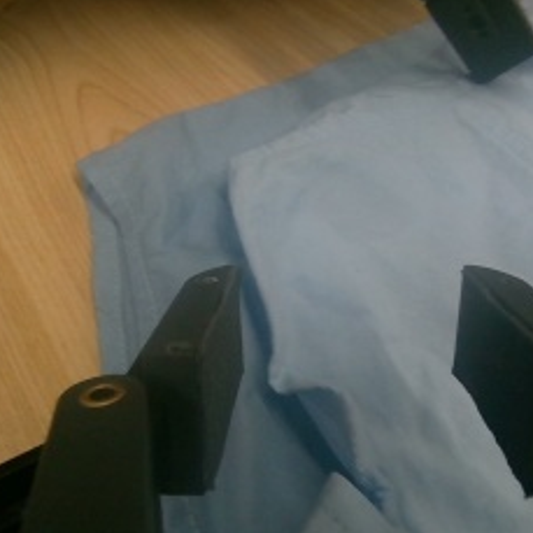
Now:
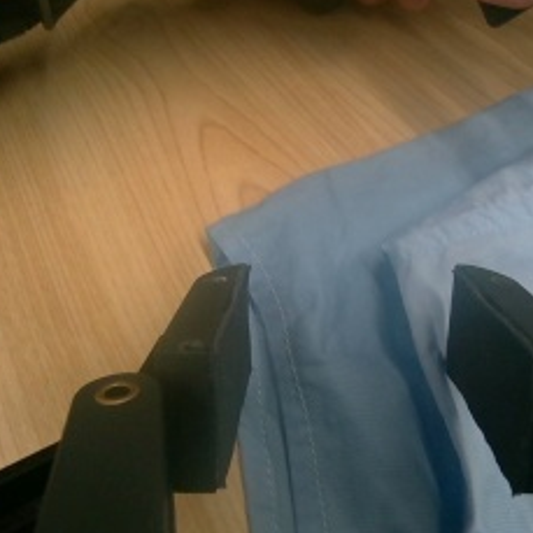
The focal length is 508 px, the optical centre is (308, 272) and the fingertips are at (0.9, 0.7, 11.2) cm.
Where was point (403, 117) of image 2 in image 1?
[259, 71]
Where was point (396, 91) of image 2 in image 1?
[256, 51]
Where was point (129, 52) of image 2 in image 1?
[17, 29]
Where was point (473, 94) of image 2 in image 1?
[322, 49]
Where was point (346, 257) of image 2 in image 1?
[194, 177]
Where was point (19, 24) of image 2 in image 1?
out of view
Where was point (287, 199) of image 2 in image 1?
[145, 136]
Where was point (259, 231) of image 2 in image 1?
[123, 164]
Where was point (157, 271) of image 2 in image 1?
[34, 201]
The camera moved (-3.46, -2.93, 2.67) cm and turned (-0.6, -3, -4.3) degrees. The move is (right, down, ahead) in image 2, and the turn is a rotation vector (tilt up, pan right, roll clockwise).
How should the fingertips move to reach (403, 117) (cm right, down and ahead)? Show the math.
Match in image 1: (259, 71)
Lens distortion: small
Without the rotation = (259, 71) rotated by (0.6, 3, 4.3) degrees = (301, 63)
Shift in x = 301 - 403 = -102 px
Pixels from centre = 301 - 308 = -7 px
Depth = (focal length * move right - pixels from centre * move ahead) / shift = (508 * (-3.46) - (-7) * 2.67) / (-102) = (-1757.68 - (-18.69)) / (-102) = -1738.99 / (-102) = 17.0 cm
Right of the camera = (x - centre x) * depth / focal length = (403 - 308) * 17.0 / 508 = 3.2 cm
Down from the camera = (y - centre y) * depth / focal length = (117 - 272) * 17.0 / 508 = -5.2 cm
Offset = (right, down, depth) - fingertips = (3.2, -5.2, 17.0) - (0.9, 0.7, 11.2) = (2.3, -5.9, 5.8) cm
Between the fingers? no
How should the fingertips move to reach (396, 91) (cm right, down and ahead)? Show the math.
Match in image 1: (256, 51)
Lens distortion: small
Without the rotation = (256, 51) rotated by (0.6, 3, 4.3) degrees = (299, 43)
Shift in x = 299 - 396 = -97 px
Pixels from centre = 299 - 308 = -9 px
Depth = (focal length * move right - pixels from centre * move ahead) / shift = (508 * (-3.46) - (-9) * 2.67) / (-97) = (-1757.68 - (-24.03)) / (-97) = -1733.65 / (-97) = 17.9 cm
Right of the camera = (x - centre x) * depth / focal length = (396 - 308) * 17.9 / 508 = 3.1 cm
Down from the camera = (y - centre y) * depth / focal length = (91 - 272) * 17.9 / 508 = -6.4 cm
Offset = (right, down, depth) - fingertips = (3.1, -6.4, 17.9) - (0.9, 0.7, 11.2) = (2.2, -7.1, 6.7) cm
Between the fingers? no
